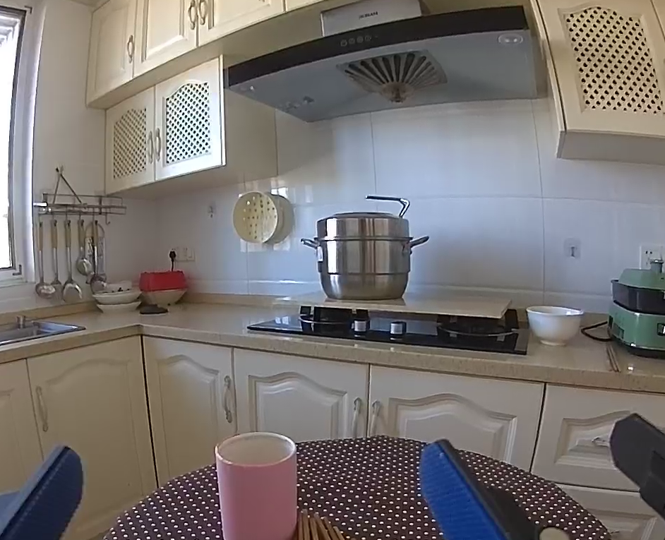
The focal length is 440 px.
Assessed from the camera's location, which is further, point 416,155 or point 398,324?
point 416,155

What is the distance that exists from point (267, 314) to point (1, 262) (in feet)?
3.852

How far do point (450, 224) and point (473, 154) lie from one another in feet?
0.840

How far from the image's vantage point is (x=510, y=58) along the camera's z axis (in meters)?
1.001

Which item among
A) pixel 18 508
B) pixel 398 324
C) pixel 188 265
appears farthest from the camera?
pixel 188 265

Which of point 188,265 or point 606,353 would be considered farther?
point 188,265

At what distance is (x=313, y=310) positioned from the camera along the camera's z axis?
50.38 inches

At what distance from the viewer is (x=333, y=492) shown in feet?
1.641

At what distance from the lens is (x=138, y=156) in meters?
1.694

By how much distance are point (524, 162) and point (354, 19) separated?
0.685m

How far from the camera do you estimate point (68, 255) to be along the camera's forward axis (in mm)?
1638

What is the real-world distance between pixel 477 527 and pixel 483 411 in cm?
86.3

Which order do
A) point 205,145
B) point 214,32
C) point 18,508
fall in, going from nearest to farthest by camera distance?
point 18,508 < point 214,32 < point 205,145

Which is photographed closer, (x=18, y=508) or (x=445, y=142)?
(x=18, y=508)

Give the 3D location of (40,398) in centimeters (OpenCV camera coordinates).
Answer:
(-81.7, 35.0, 98.3)

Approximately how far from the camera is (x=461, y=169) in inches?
55.35

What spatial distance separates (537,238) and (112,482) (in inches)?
63.68

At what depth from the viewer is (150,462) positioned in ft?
4.394

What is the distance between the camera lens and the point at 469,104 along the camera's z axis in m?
1.375

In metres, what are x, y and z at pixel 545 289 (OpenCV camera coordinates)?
(0.697, 0.042, 1.293)

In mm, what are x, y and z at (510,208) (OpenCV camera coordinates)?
(587, -211, 1337)

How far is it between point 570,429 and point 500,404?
0.566 ft

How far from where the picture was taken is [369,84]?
1.301m
